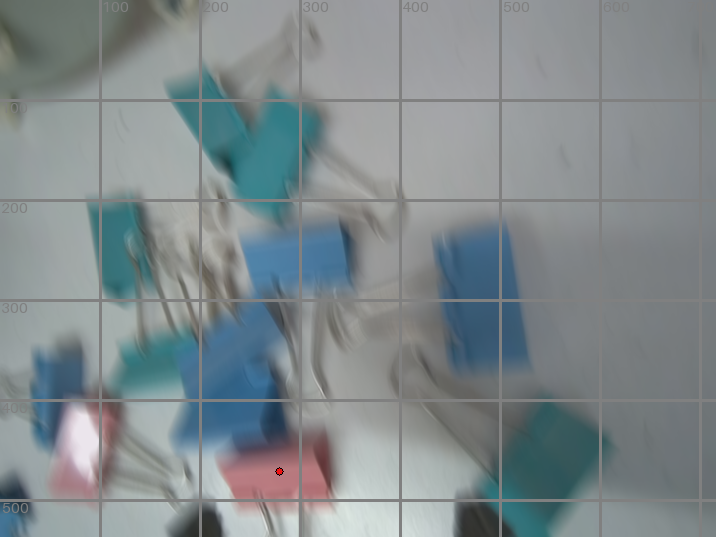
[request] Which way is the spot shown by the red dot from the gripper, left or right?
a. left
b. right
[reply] a
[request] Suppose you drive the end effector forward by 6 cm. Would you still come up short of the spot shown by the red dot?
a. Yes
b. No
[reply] b
